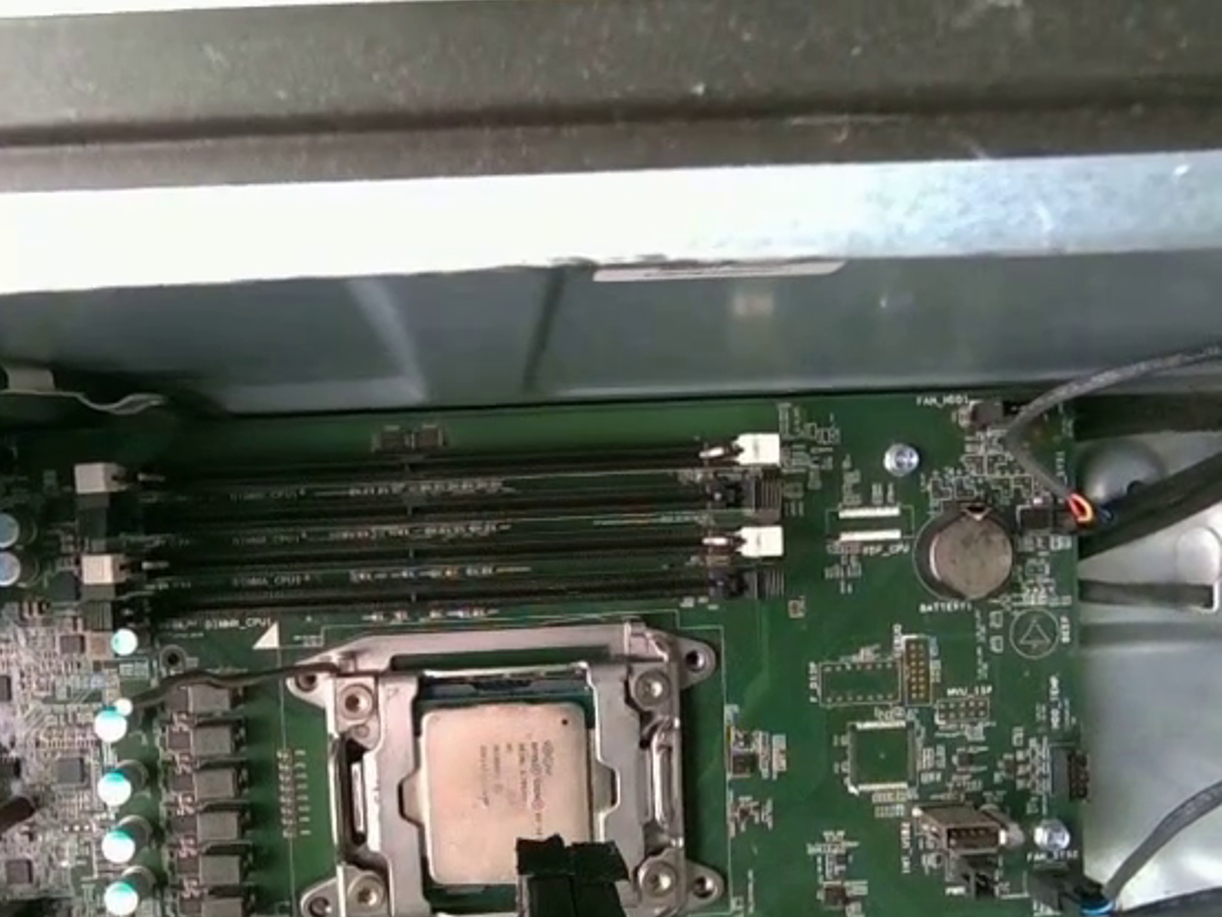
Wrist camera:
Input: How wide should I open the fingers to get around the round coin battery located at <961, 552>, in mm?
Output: about 23 mm
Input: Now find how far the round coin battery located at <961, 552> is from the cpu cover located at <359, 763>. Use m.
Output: about 0.152 m
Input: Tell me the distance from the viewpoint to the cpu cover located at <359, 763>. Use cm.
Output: about 20.7 cm
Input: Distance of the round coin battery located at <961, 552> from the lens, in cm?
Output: about 20.7 cm
